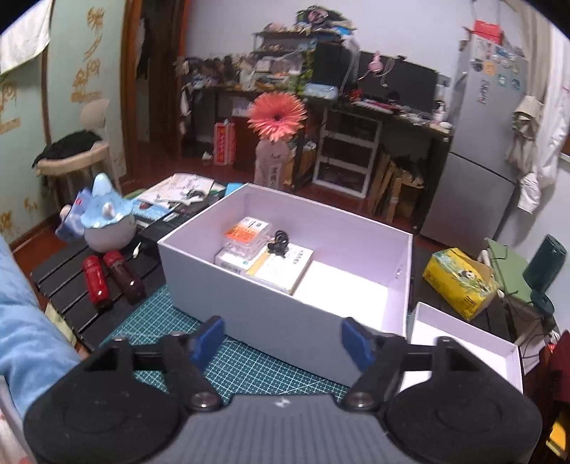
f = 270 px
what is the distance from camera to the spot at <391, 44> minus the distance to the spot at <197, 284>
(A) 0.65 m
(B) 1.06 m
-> B
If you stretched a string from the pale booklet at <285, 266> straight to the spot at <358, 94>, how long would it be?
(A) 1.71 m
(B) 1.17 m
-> A
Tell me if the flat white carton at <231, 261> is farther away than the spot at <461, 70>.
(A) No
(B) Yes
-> A
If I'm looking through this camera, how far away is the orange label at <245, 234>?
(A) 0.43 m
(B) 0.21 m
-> A
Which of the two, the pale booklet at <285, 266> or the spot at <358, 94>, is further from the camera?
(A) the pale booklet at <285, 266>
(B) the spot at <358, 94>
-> B
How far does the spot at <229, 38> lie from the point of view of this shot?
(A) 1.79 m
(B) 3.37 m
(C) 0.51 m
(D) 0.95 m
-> A
